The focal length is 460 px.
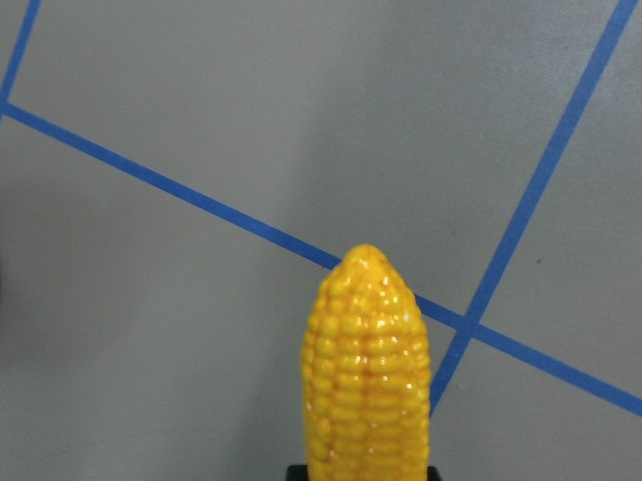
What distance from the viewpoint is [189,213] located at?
1.115 ft

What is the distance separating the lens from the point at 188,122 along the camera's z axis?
13.34 inches

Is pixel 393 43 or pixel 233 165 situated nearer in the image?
pixel 393 43

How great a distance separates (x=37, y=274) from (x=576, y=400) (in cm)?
40.0

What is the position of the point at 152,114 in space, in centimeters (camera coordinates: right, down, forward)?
(-12.5, -9.3, 34.4)

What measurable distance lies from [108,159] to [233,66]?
119mm

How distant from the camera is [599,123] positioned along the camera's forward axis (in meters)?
0.282

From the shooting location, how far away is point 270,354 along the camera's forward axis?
1.082 feet

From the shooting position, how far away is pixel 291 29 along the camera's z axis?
32.1 centimetres

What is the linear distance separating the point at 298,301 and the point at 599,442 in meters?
0.210

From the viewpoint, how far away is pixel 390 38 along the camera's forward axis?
30.8cm

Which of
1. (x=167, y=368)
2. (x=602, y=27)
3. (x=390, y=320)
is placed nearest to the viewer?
(x=390, y=320)

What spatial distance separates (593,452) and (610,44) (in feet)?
0.827

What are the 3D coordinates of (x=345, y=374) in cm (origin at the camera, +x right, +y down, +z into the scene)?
(0.8, 4.4, 15.0)

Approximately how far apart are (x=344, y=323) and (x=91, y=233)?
0.277 metres

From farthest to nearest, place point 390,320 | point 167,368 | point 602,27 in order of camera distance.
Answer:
point 167,368, point 602,27, point 390,320

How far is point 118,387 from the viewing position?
1.164 feet

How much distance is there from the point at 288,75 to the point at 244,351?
0.198 metres

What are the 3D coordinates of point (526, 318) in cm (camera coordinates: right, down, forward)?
(13.0, 5.0, 29.3)

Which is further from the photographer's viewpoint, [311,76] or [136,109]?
[136,109]

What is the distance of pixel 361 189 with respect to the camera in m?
0.314

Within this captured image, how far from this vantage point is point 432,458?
308mm

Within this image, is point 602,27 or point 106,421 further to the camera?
point 106,421
